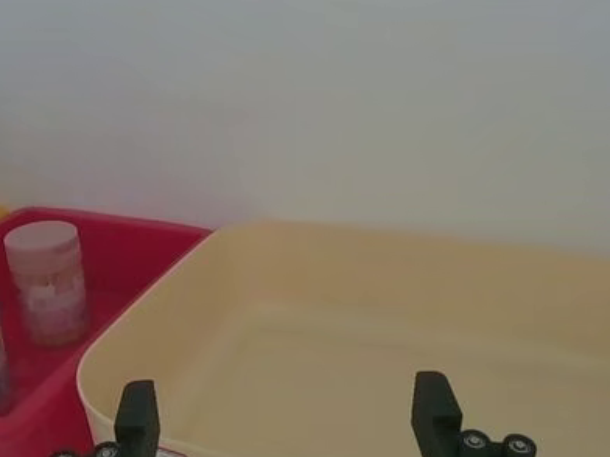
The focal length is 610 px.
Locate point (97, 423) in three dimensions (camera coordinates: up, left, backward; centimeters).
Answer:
(-8.2, 8.7, -24.7)

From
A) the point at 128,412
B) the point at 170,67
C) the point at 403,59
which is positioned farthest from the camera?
the point at 170,67

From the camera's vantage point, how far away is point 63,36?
0.46 meters

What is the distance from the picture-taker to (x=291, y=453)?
1.156 feet

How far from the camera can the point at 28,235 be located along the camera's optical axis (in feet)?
1.35

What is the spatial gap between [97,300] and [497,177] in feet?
1.03

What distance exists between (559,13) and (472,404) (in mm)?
238

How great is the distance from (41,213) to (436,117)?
32.0 centimetres

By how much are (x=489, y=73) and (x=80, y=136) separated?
31.2cm

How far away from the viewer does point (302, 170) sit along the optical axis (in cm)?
45.1

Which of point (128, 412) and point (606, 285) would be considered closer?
point (128, 412)

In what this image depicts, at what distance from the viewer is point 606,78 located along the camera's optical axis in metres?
0.37

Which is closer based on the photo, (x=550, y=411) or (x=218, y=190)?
(x=550, y=411)

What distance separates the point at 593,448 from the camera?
35.7 cm

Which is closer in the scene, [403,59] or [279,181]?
[403,59]

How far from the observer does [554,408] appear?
0.39 metres

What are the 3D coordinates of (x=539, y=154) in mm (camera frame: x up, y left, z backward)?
(46, -147, -398)

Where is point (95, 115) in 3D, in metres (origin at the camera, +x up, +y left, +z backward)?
(0.089, 0.166, -0.478)

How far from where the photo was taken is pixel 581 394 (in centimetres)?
39.8

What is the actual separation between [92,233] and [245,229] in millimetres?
129

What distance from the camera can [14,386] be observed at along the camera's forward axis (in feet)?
1.26

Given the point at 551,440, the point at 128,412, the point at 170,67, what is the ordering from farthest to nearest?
the point at 170,67 → the point at 551,440 → the point at 128,412

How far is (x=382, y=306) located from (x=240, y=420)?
147 mm
